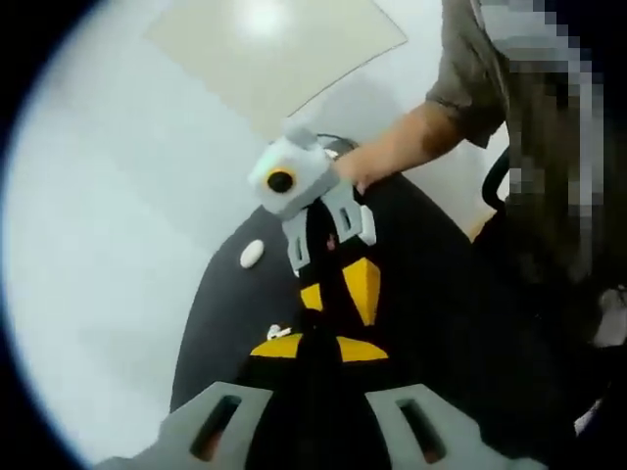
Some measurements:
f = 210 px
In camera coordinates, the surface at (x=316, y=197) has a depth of 206 mm.
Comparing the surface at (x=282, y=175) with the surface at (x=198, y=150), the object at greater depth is the surface at (x=198, y=150).
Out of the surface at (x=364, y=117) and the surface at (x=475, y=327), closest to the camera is the surface at (x=475, y=327).
